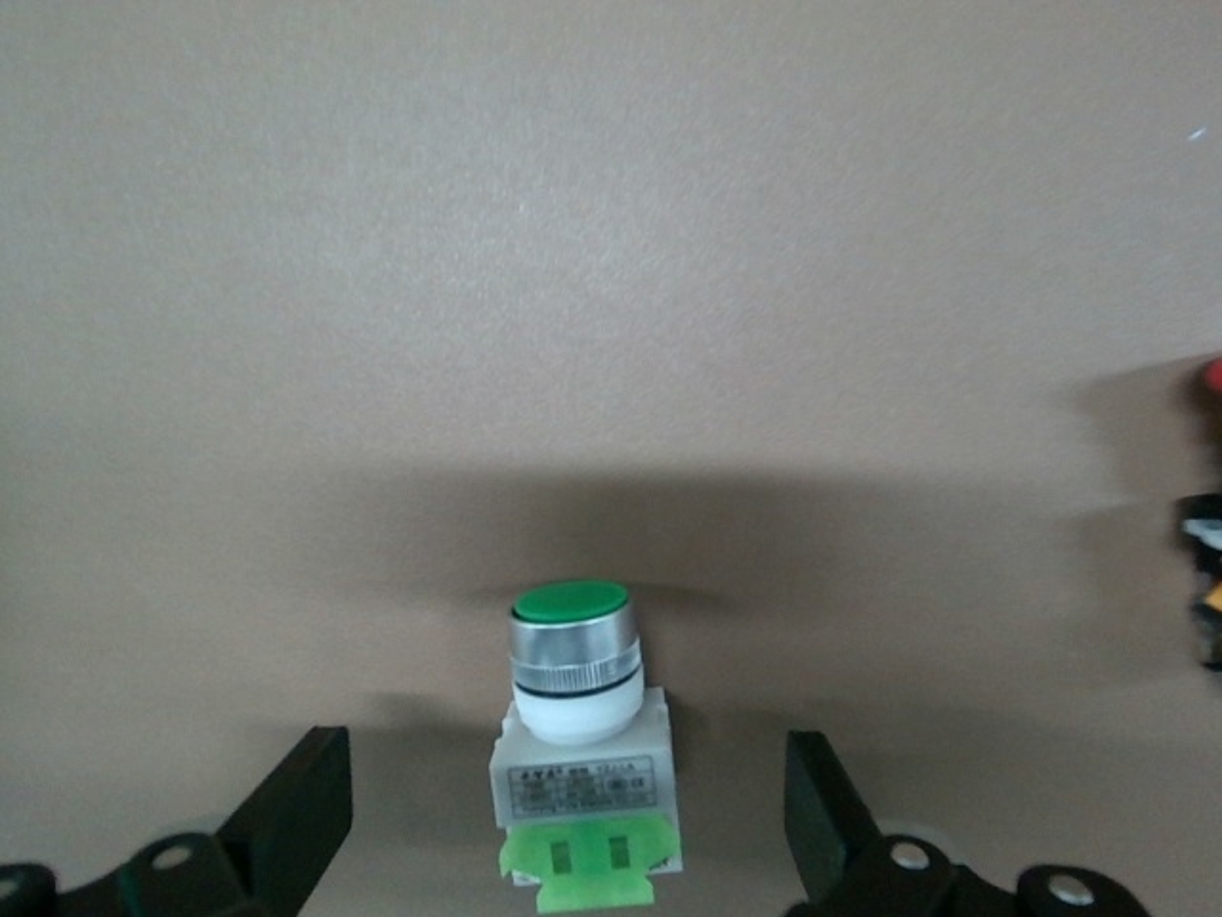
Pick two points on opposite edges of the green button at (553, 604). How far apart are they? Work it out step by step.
Actual size ≈ 2.4 cm
Endpoints: (514, 610), (627, 594)
Size in the image = √((627 - 514)² + (610 - 594)²) = 114 px
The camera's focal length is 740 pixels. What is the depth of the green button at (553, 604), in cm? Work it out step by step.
Distance from the camera = focal length × actual size / size in the image = 740 × 2.4 / 114 = 15.6 cm
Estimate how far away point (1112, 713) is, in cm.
17.4
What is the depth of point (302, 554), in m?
0.170
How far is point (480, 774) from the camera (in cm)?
17.7
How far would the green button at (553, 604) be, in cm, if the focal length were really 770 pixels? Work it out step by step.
Distance from the camera = focal length × actual size / size in the image = 770 × 2.4 / 114 = 16.2 cm
